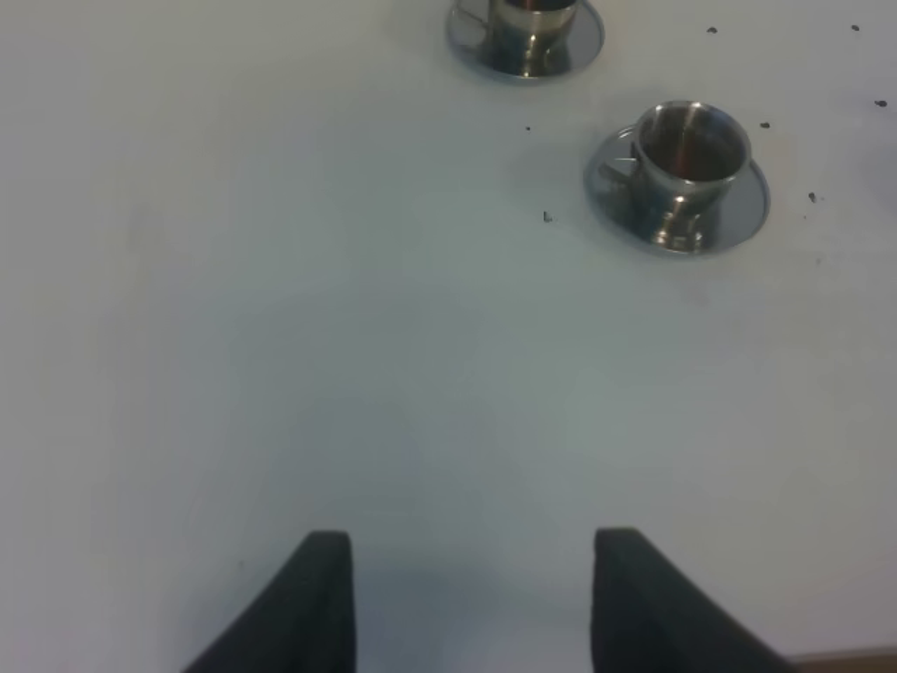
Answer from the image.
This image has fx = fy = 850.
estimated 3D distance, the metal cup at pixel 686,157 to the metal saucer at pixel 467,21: 16.6 centimetres
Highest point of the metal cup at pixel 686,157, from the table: 4.5 centimetres
